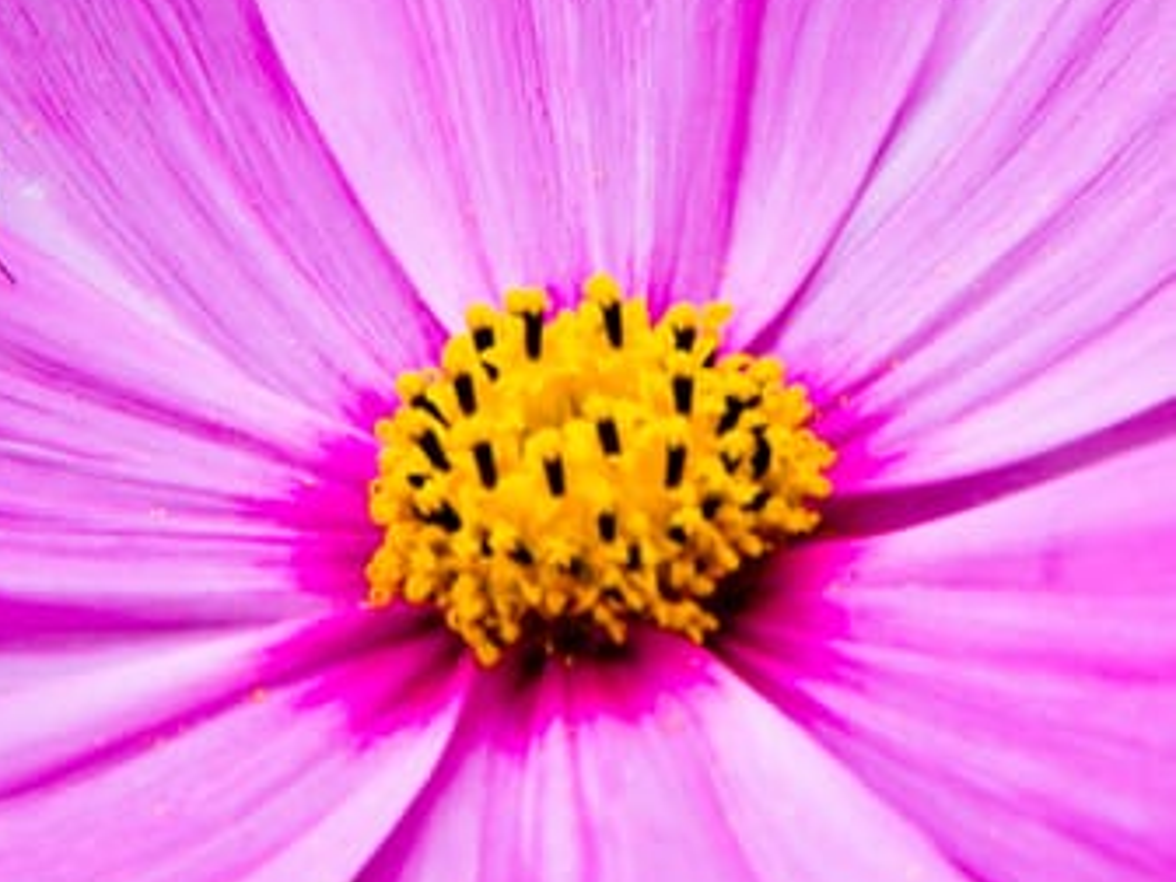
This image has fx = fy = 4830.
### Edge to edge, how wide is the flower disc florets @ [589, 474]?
14 millimetres.

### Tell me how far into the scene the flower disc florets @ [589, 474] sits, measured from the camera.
153 millimetres.

